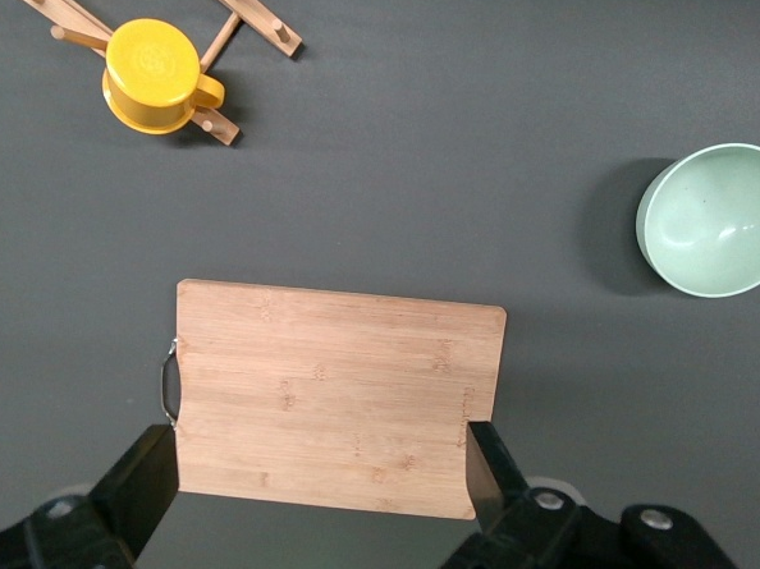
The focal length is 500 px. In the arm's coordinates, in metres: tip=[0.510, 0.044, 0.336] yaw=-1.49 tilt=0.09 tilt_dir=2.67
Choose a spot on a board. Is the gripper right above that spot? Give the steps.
Board: pixel (339, 397)
Where the gripper would land: (360, 273)
Error right in the image: about -0.023 m
Error up in the image: about -0.129 m
Image right, in the arm's axes = (cos(yaw), sin(yaw)) = (cos(-1.49), sin(-1.49)) = (0.081, -0.997)
Image up, in the arm's axes = (-sin(yaw), cos(yaw)) = (0.997, 0.081)
Move = error right * image right + error up * image up = -0.023 * (0.081, -0.997) + (-0.129) * (0.997, 0.081) = (-0.130, 0.012) m
New position = tip + move = (0.510, 0.044) + (-0.130, 0.012) = (0.380, 0.056) m
Distance to move = sqrt((-0.130)^2 + 0.012^2) = 0.131 m
Lined up (within 0.02 m)? 0.131 >= 0.02, so no
